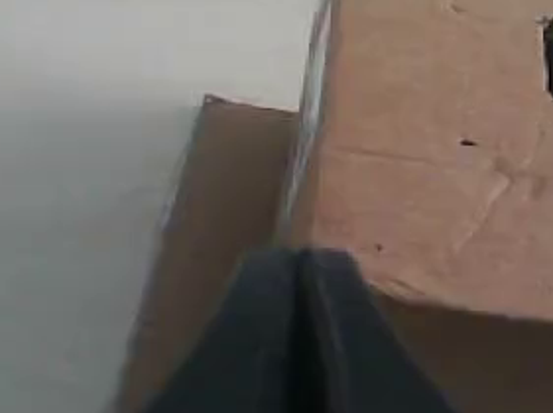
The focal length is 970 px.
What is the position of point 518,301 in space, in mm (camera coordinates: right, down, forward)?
(52, 20, 215)

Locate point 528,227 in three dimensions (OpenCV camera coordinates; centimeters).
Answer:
(6.0, 0.5, 23.2)

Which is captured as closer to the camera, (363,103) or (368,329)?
(368,329)

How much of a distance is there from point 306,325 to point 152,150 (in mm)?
308

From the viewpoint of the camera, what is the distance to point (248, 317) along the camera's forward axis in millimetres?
99

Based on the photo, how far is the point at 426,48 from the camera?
282 mm

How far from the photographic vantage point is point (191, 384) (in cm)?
8.7

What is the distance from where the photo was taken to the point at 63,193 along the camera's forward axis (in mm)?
379

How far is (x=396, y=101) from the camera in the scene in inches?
10.32

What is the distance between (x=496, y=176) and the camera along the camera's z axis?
244mm

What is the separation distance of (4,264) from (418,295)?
18.8 centimetres

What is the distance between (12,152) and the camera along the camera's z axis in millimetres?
393

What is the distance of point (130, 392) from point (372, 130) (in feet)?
0.404

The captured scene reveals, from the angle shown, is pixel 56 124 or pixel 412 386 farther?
pixel 56 124

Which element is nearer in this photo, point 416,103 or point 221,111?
point 416,103

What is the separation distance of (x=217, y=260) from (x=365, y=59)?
0.112 metres

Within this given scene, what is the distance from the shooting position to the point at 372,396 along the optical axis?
86 mm

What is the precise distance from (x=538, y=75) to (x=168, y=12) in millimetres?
245

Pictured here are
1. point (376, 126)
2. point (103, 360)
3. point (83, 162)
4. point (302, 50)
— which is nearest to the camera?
point (376, 126)

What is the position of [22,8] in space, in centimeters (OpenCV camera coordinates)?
(-12.4, -9.6, 46.8)

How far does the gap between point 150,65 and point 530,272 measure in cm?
26.1

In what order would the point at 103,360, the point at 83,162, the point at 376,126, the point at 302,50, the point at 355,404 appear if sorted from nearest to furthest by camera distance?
the point at 355,404 < the point at 376,126 < the point at 103,360 < the point at 83,162 < the point at 302,50

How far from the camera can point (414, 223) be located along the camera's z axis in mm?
230
